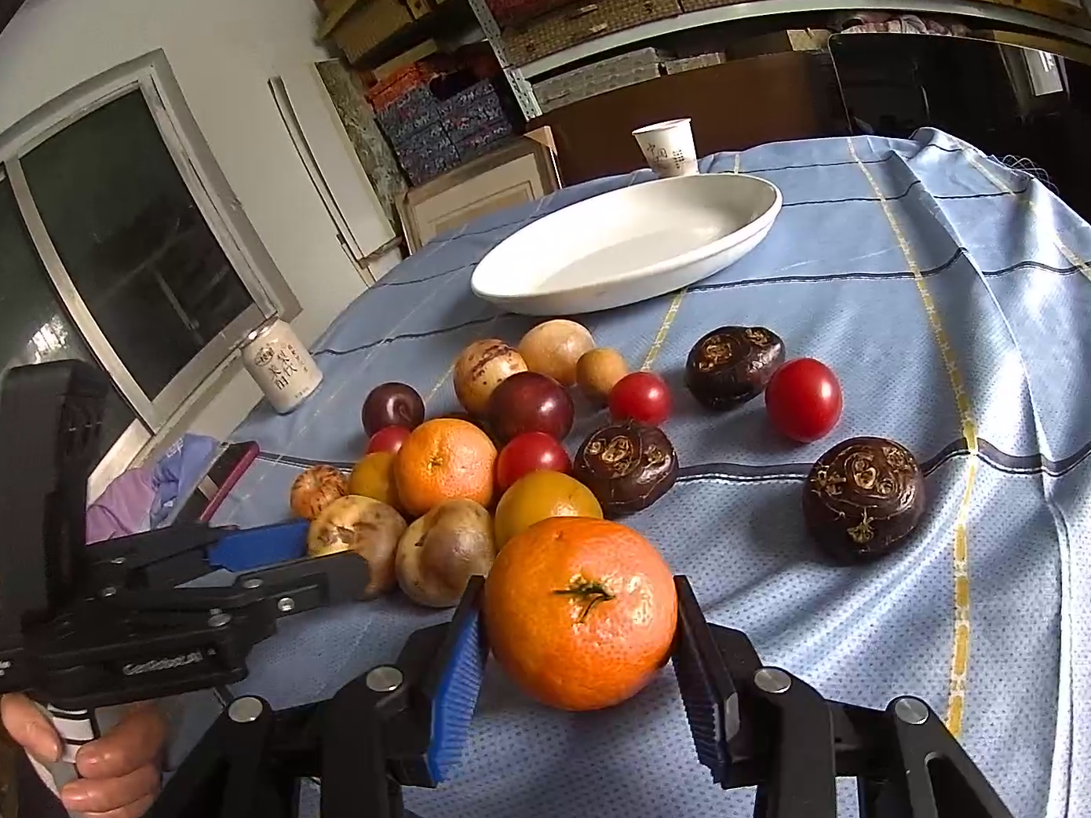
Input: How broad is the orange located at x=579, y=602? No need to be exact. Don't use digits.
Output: Four centimetres
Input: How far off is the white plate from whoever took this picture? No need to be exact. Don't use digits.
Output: Thirty-nine centimetres
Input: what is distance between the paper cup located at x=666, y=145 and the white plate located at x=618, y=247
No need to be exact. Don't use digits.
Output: Twenty-one centimetres
